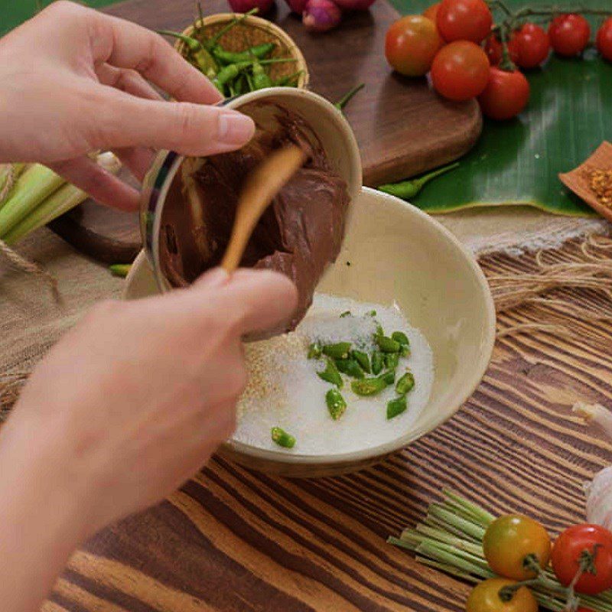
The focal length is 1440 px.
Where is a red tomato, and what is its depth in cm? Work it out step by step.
Pixel: (412, 45)
Edges: (405, 73), (420, 14)
Apparent size = sqrt((420 - 405)**2 + (73 - 14)**2) = 61 px
True size ~ 3.9 cm
Depth = focal length * true size / apparent size = 1440 * 3.9 / 61 = 92.1 cm
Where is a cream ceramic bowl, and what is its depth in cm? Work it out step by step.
Pixel: (421, 295)
Edges: (256, 467), (458, 243)
Apparent size = sqrt((458 - 256)**2 + (467 - 243)**2) = 302 px
True size ~ 15.6 cm
Depth = focal length * true size / apparent size = 1440 * 15.6 / 302 = 74.4 cm
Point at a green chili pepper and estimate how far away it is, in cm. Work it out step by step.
Pixel: (414, 183)
Edges: (379, 190), (458, 164)
Apparent size = sqrt((458 - 379)**2 + (190 - 164)**2) = 83 px
True size ~ 5.1 cm
Depth = focal length * true size / apparent size = 1440 * 5.1 / 83 = 88.5 cm
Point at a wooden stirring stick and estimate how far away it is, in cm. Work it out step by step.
Pixel: (259, 198)
Edges: (221, 265), (290, 144)
Apparent size = sqrt((290 - 221)**2 + (265 - 144)**2) = 139 px
True size ~ 6.5 cm
Depth = focal length * true size / apparent size = 1440 * 6.5 / 139 = 67.3 cm
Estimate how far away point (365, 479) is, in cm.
71.9
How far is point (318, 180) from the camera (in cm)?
68.5
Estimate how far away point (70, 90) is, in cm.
63.0
